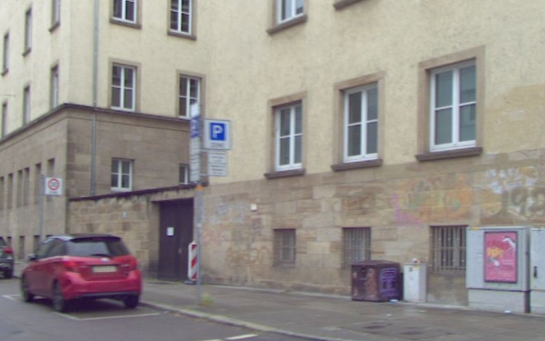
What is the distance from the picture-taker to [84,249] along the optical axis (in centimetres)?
1267

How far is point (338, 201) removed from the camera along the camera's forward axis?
16.2 meters

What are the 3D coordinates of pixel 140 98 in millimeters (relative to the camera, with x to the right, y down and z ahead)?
(-5877, -3064, 29870)

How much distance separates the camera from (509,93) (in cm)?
1314

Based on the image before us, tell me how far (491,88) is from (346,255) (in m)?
4.90

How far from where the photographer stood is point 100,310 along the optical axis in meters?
12.4

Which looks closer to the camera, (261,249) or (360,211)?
(360,211)

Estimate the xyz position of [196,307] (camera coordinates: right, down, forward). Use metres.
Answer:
(-1.43, 2.44, 12.29)

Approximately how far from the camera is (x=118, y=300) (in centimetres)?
1451

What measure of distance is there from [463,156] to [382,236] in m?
2.51

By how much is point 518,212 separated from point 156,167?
19784 millimetres

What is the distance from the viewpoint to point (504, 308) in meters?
12.4

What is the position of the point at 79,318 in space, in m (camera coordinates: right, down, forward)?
(-3.35, 2.46, 11.35)

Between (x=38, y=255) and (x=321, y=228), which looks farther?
(x=321, y=228)

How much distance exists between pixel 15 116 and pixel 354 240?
25087 millimetres

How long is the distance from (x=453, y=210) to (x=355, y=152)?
329 centimetres

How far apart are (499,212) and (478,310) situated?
209 cm

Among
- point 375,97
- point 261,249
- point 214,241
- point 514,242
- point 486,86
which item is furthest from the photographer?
point 214,241

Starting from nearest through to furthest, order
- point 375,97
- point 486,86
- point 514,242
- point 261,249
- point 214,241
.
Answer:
point 514,242
point 486,86
point 375,97
point 261,249
point 214,241

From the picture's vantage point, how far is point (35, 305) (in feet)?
44.3

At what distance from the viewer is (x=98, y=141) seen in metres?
28.5

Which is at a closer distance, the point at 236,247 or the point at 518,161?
the point at 518,161

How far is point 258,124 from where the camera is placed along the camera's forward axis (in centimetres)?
1863
